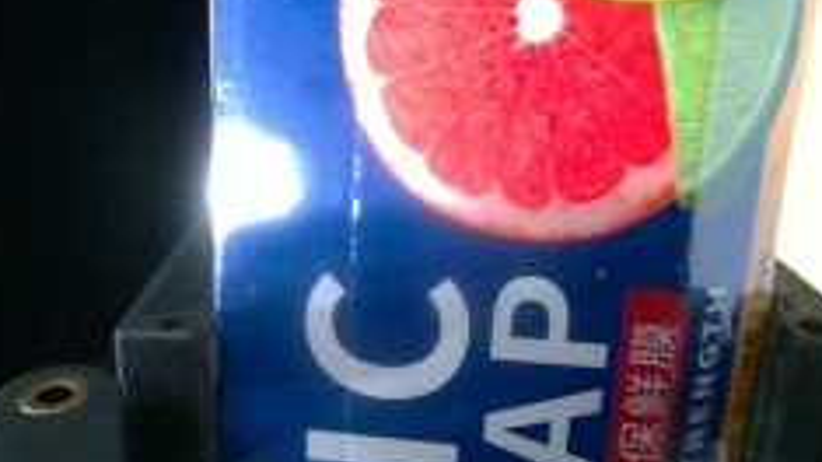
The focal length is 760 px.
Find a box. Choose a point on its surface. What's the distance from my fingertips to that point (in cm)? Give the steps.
Where the fingertips would meet: pixel (439, 285), depth ≈ 11.2 cm
Box: pixel (501, 75), depth ≈ 6.9 cm
Forward = object depth - fingertip depth = 6.9 - 11.2 = -4.3 cm
Right of the fingertips ≈ 0.2 cm
Down from the fingertips ≈ -2.2 cm
Distance = sqrt(forward^2 + right^2 + down^2) = sqrt((-4.3)^2 + 0.2^2 + (-2.2)^2) = 4.8 cm
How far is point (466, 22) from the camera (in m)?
0.069
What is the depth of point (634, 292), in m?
0.072
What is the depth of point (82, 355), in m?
0.993
